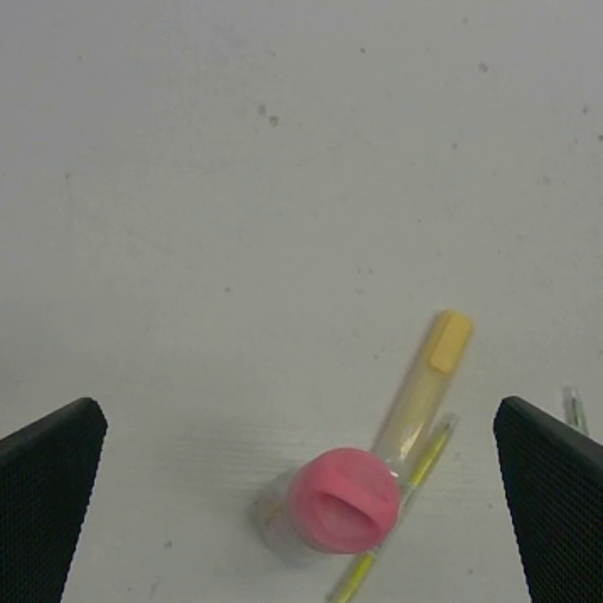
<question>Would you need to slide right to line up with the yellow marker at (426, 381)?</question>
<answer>Yes</answer>
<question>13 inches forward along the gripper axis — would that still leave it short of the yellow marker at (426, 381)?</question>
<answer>No</answer>
